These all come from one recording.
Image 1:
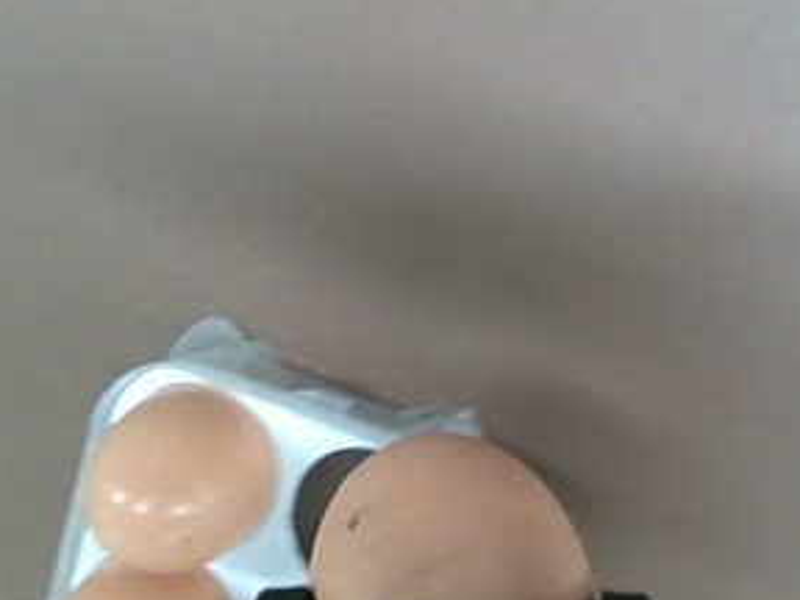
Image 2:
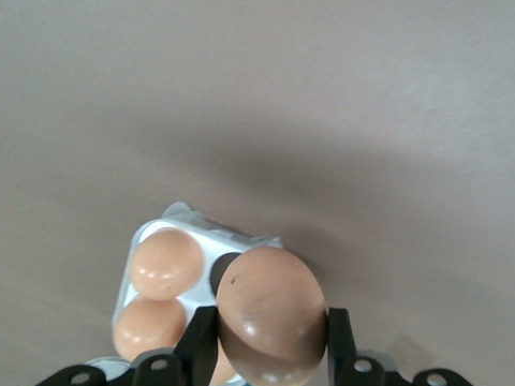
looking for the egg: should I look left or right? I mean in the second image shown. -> left
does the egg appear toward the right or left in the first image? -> left
